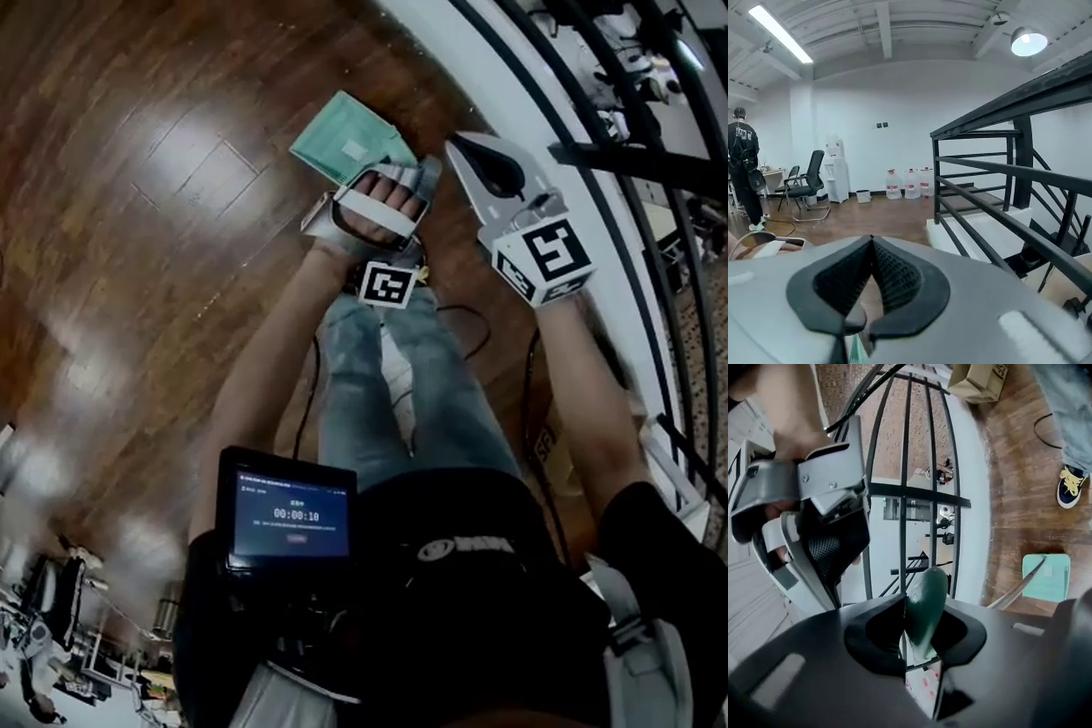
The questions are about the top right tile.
<question>How far is the office chair at (807, 180) from me, looking through this camera? Give it in m.</question>
<answer>1.3</answer>
<question>Find the distance between point (794, 213) and the camera. Give it in m.</question>
<answer>1.6</answer>
<question>depth of point (927, 125)
Give it in m.</question>
<answer>2.3</answer>
<question>Say the depth of point (924, 111). Give it in m.</question>
<answer>2.2</answer>
<question>Find the distance between point (844, 124) and the camera. Give it in m.</question>
<answer>2.1</answer>
<question>What's the z-distance of point (849, 106) from the camera? Give it in m.</question>
<answer>2.0</answer>
<question>From where this photo was taken, how far away is point (898, 199)? Give it in m.</question>
<answer>2.3</answer>
<question>What is the distance between point (898, 199) and the office chair at (807, 180), measured point to point? Give it in m.</question>
<answer>1.4</answer>
